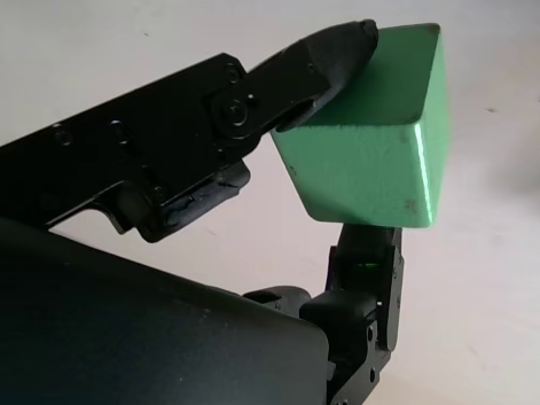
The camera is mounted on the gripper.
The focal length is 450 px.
camera depth of point <428, 285>:
44.4 centimeters
range delta point <321, 261> minus point <156, 74>:
16.1 centimeters
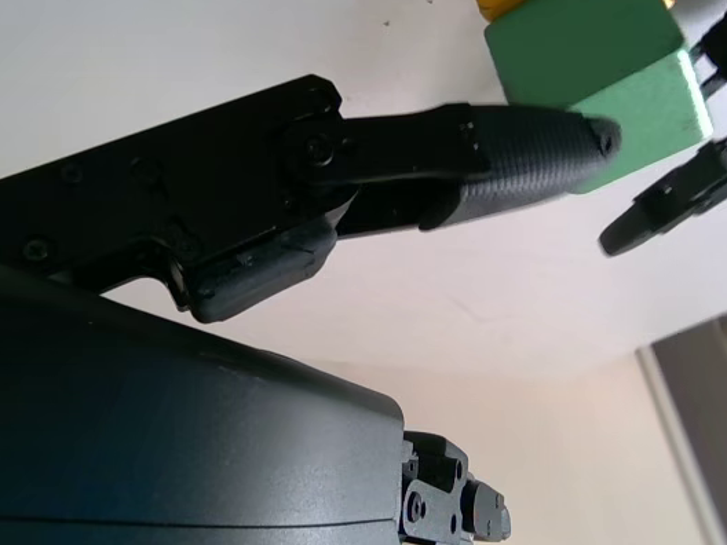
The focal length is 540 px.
camera depth of point <167, 19>:
27.3 centimeters
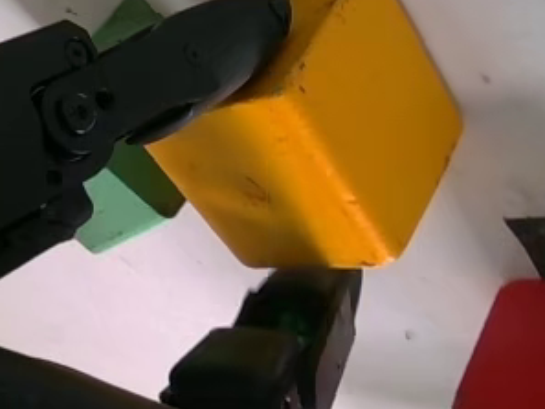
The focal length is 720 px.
camera depth of point <266, 217>:
15.4 centimeters
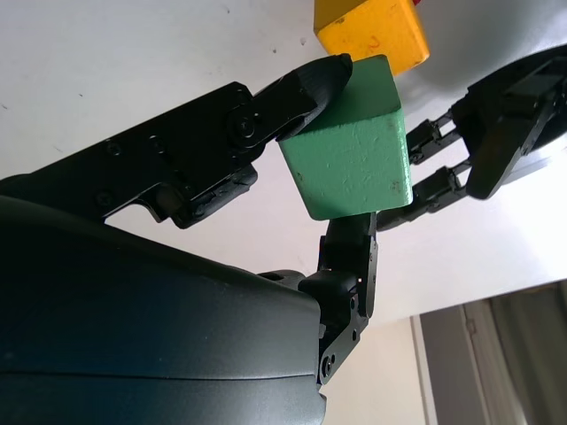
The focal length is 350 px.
camera depth of point <452, 140>:
28.6 centimeters
